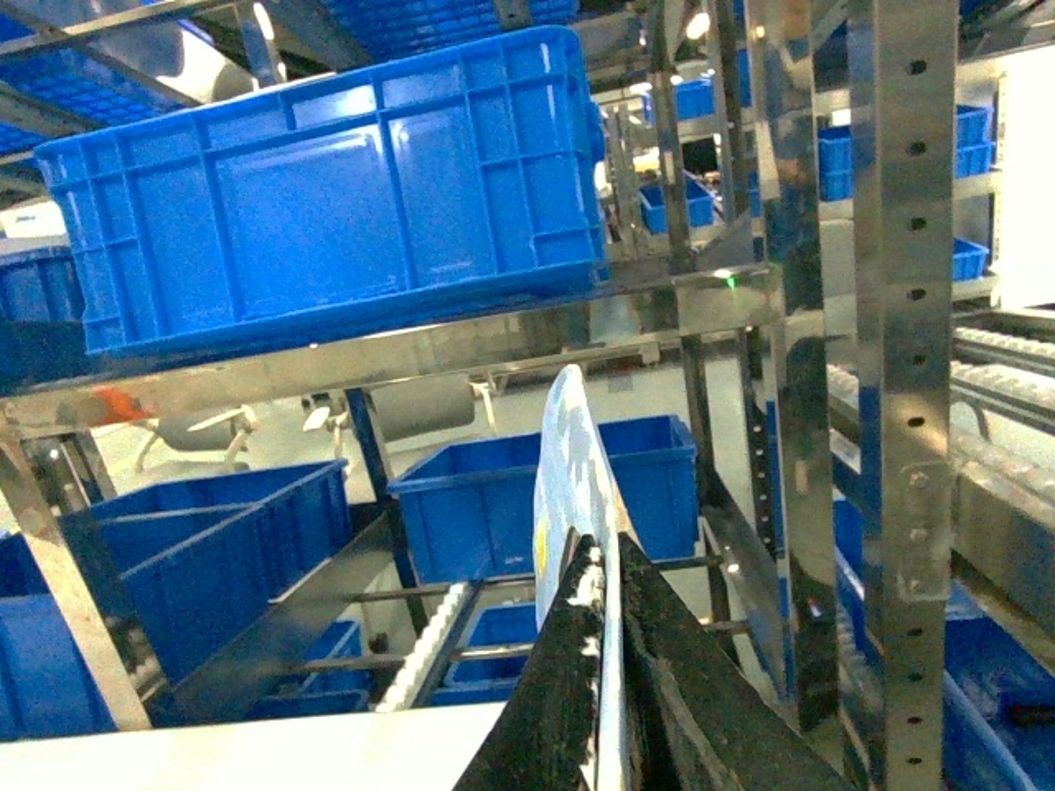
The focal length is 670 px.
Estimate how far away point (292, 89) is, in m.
0.485
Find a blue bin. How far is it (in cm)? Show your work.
Position in the image: (416, 190)
Edges: (305, 81), (363, 333)
Size in pixels = √((363 - 305)² + (333 - 81)²) = 259 px
Physical size ≈ 18.9 cm
Depth = focal length × physical size / size in pixels = 670 × 18.9 / 259 = 48.9 cm
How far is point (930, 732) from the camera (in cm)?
59.5
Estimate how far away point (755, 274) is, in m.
0.461
